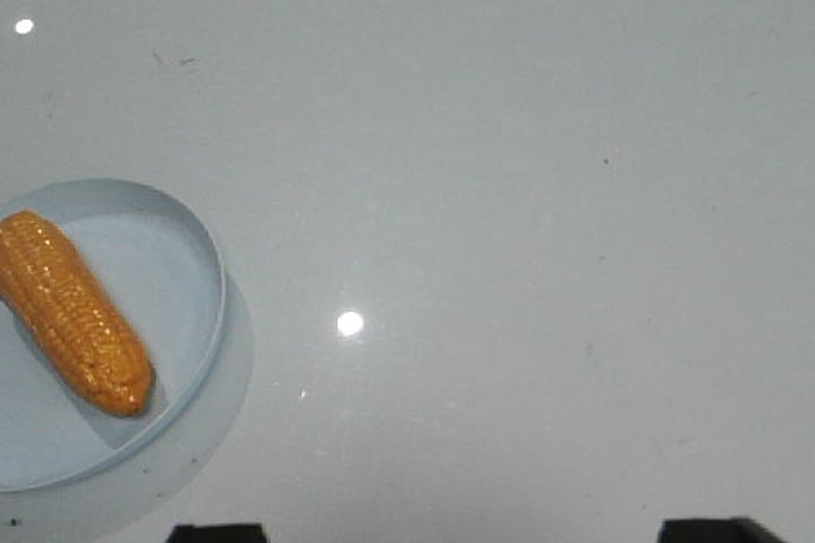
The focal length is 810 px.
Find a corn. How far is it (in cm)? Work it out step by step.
Pixel: (31, 264)
Edges: (36, 342), (104, 290)
Size in the image = sqrt((104 - 36)^2 + (342 - 290)^2) = 86 px
Physical size: about 4.0 cm
Depth = focal length * physical size / size in the image = 810 * 4.0 / 86 = 37.7 cm
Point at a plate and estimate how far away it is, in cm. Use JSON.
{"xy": [7, 428], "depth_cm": 40.9}
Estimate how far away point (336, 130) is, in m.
0.479
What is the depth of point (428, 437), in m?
0.383
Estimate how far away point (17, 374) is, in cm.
42.3
